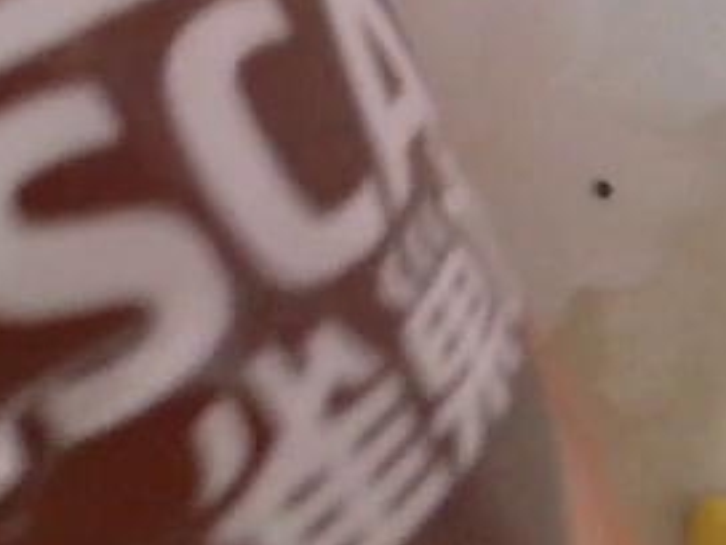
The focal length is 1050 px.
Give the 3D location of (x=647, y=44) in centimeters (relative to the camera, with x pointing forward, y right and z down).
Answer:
(8.1, 2.1, -1.7)

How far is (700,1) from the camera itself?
0.08 metres

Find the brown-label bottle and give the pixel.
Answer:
[49, 249]

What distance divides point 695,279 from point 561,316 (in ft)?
0.04

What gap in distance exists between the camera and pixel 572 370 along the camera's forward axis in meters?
0.09

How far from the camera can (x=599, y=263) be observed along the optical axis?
0.288 feet

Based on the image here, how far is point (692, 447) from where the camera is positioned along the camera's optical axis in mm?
95

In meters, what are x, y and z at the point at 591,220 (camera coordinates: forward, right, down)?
(0.086, 0.018, -0.004)

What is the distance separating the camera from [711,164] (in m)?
0.09

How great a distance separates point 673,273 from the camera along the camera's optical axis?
0.09 meters

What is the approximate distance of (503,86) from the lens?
0.267 ft

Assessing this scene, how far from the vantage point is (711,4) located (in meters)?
0.08

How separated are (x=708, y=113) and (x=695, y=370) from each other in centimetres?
2.2

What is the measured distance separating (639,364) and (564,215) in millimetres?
15
